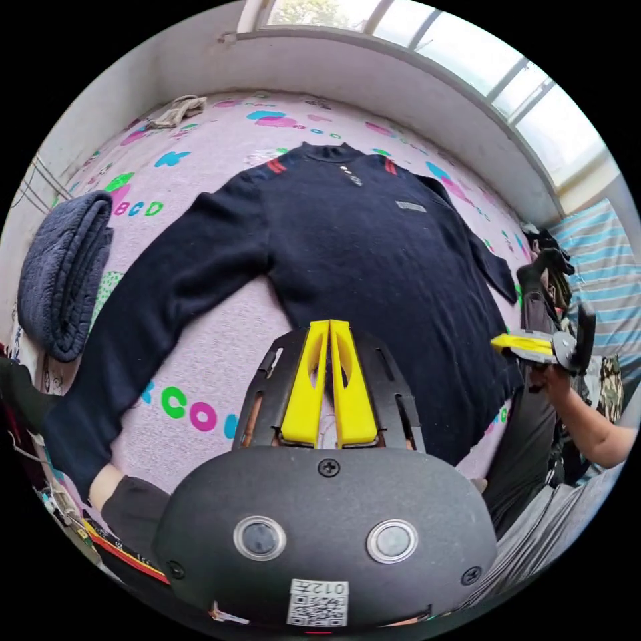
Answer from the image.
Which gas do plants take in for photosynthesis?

Carbon dioxide

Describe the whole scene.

A dark long-sleeved top is spread out on a pink sheet printed with colorful letters, with a folded dark quilted item to the left. A black gripper with yellow fingers is in the foreground, and a person's hand holds a similar device on the right. Windows let in daylight at the top.

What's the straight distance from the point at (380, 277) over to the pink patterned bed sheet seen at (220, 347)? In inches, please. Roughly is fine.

10

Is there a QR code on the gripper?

Yes, on a white label.

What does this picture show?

A fisheye view of a black and yellow gripper in front of a dark long-sleeved garment laid flat on a pink patterned sheet.

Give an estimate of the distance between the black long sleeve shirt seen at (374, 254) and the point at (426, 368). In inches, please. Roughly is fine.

8

